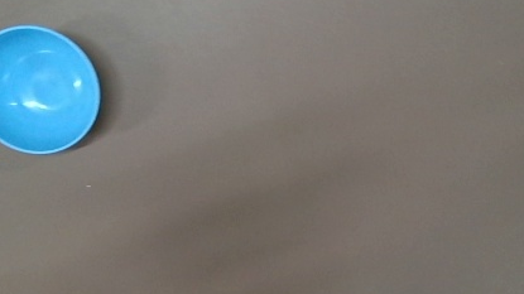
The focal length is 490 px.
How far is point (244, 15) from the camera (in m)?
0.561
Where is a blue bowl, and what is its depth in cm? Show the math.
Position in the image: (32, 82)
Endpoints: (33, 27), (33, 153)
Apparent size = 153 - 27 = 126 px
Actual size: about 13.7 cm
Distance from the camera = focal length * actual size / apparent size = 490 * 13.7 / 126 = 53.3 cm
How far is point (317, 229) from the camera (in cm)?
63.3
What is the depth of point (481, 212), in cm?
64.1
